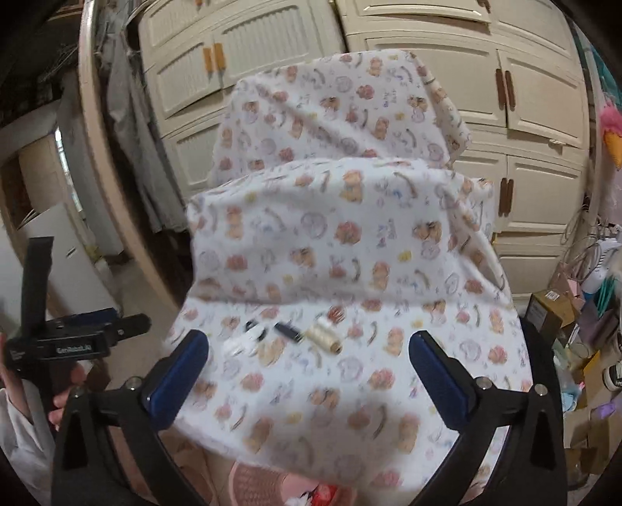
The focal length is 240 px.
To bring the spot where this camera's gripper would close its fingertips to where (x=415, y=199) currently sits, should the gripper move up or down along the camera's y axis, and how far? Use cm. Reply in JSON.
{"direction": "up", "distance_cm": 10.8}

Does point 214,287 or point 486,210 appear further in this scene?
point 214,287

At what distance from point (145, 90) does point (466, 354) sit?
99.3 centimetres

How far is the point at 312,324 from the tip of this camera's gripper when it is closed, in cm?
23.2

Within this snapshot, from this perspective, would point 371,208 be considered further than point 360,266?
No

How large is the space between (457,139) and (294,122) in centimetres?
33.3

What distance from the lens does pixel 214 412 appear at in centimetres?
25.0

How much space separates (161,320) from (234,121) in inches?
43.05

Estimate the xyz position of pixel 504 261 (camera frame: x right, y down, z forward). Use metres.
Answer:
(0.617, -0.003, 0.569)

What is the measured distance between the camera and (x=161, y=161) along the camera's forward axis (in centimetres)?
55.9

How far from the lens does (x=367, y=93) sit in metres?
0.351

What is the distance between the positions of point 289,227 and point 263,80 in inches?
14.13

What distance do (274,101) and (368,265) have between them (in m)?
0.373

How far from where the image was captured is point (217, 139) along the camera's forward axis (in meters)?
0.450

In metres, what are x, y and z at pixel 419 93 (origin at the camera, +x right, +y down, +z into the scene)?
(0.200, -0.307, 0.317)

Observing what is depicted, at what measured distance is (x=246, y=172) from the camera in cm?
47.4

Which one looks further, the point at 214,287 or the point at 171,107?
the point at 171,107

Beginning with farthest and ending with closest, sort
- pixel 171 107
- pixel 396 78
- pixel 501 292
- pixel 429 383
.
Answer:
pixel 171 107 > pixel 396 78 > pixel 501 292 > pixel 429 383

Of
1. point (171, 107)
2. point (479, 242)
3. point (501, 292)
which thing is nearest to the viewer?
point (479, 242)

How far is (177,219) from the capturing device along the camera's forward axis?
2.135 ft

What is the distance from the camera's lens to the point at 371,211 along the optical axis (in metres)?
0.265

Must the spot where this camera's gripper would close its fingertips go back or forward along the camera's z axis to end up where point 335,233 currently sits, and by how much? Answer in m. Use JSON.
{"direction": "forward", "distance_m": 0.163}

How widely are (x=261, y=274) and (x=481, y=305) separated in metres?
0.347

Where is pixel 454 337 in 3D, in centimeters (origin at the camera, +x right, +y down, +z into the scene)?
(20.1, 10.4, 27.4)

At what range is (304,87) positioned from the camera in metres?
0.380

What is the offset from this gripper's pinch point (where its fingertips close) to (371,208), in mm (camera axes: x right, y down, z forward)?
(70, -99, 134)

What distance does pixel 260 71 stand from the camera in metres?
0.392
